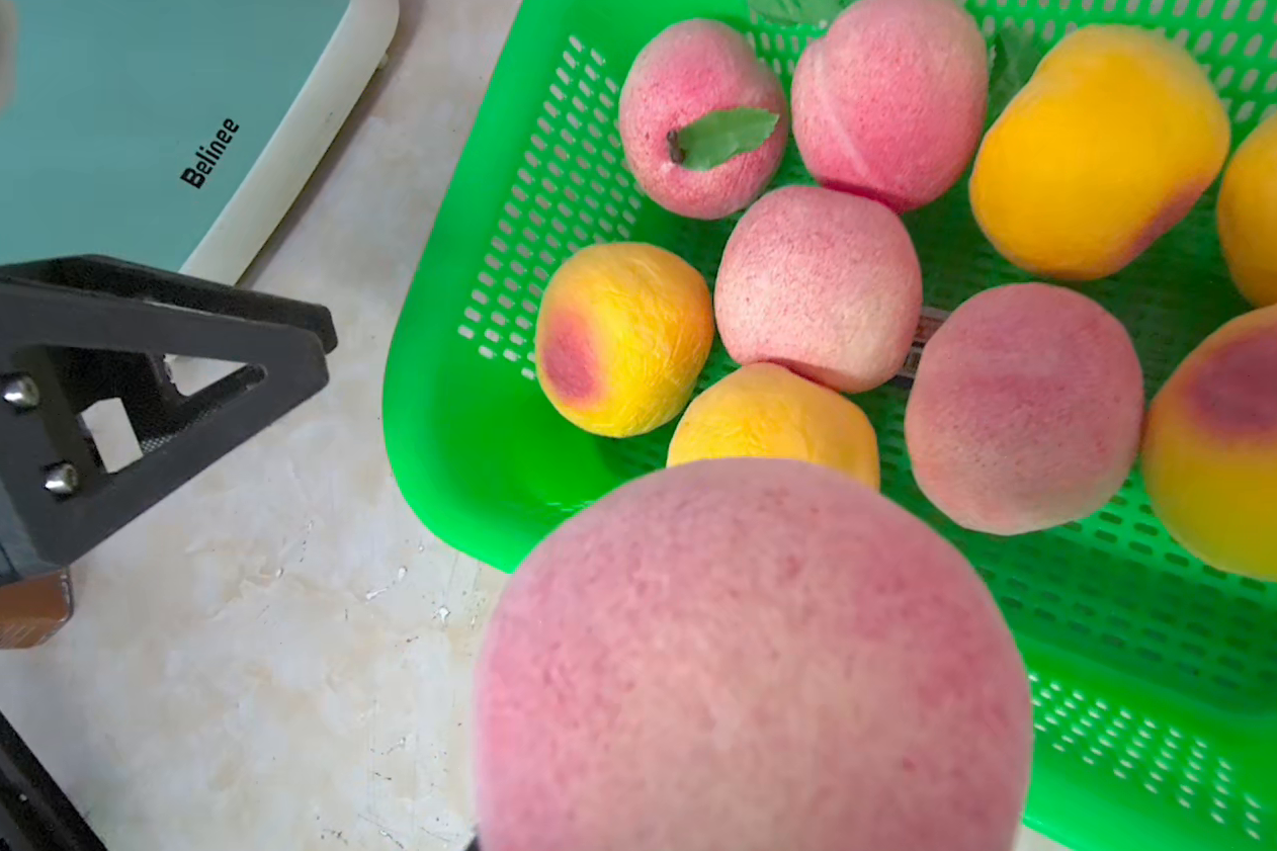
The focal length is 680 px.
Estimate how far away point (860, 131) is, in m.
0.25
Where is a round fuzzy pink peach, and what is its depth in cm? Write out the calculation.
Location: (697, 73)
Edge pixels: (634, 175), (767, 67)
Apparent span = √((767 - 634)² + (175 - 67)²) = 171 px
Physical span ≈ 6.8 cm
Depth = focal length × physical span / apparent span = 680 × 6.8 / 171 = 27.0 cm
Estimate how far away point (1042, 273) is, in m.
0.24
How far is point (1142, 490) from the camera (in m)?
0.25
